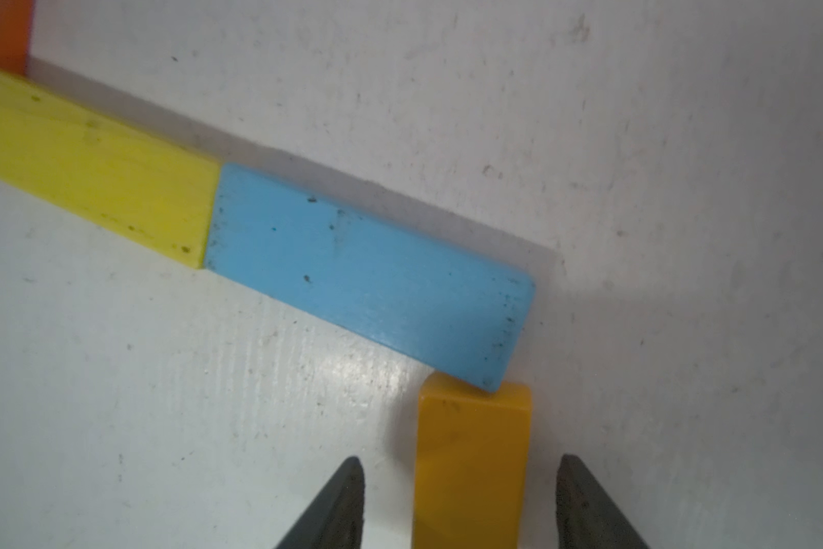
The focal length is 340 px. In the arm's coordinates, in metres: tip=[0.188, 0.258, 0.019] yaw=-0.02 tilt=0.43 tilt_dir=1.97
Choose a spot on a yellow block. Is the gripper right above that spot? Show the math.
Yellow block: pixel (85, 161)
Spot straight below the gripper: (454, 477)
Error right in the image ≈ -0.099 m
Error up in the image ≈ 0.079 m
Image right, in the arm's axes = (cos(yaw), sin(yaw)) = (cos(-0.02), sin(-0.02)) = (1.000, -0.020)
Image up, in the arm's axes = (-sin(yaw), cos(yaw)) = (0.020, 1.000)
Move = error right * image right + error up * image up = -0.099 * (1.000, -0.020) + 0.079 * (0.020, 1.000) = (-0.097, 0.081) m
Goal = tip + move = (0.188, 0.258) + (-0.097, 0.081) = (0.091, 0.339) m
Length of the move = sqrt((-0.097)^2 + 0.081^2) = 0.126 m
Lined up (within 0.02 m)? 0.126 >= 0.02, so no
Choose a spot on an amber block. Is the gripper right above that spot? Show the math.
Amber block: pixel (471, 466)
Spot straight below the gripper: (454, 477)
Error right in the image ≈ 0.005 m
Error up in the image ≈ 0.009 m
Image right, in the arm's axes = (cos(yaw), sin(yaw)) = (cos(-0.02), sin(-0.02)) = (1.000, -0.020)
Image up, in the arm's axes = (-sin(yaw), cos(yaw)) = (0.020, 1.000)
Move = error right * image right + error up * image up = 0.005 * (1.000, -0.020) + 0.009 * (0.020, 1.000) = (0.005, 0.009) m
Goal = tip + move = (0.188, 0.258) + (0.005, 0.009) = (0.193, 0.267) m
Length of the move = sqrt(0.005^2 + 0.009^2) = 0.010 m
Lined up (within 0.02 m)? 0.010 < 0.02, so yes
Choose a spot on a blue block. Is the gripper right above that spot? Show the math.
Blue block: pixel (367, 279)
Spot straight below the gripper: (454, 477)
Error right in the image ≈ -0.021 m
Error up in the image ≈ 0.051 m
Image right, in the arm's axes = (cos(yaw), sin(yaw)) = (cos(-0.02), sin(-0.02)) = (1.000, -0.020)
Image up, in the arm's axes = (-sin(yaw), cos(yaw)) = (0.020, 1.000)
Move = error right * image right + error up * image up = -0.021 * (1.000, -0.020) + 0.051 * (0.020, 1.000) = (-0.020, 0.051) m
Goal = tip + move = (0.188, 0.258) + (-0.020, 0.051) = (0.168, 0.309) m
Length of the move = sqrt((-0.020)^2 + 0.051^2) = 0.055 m
Lined up (within 0.02 m)? 0.055 >= 0.02, so no
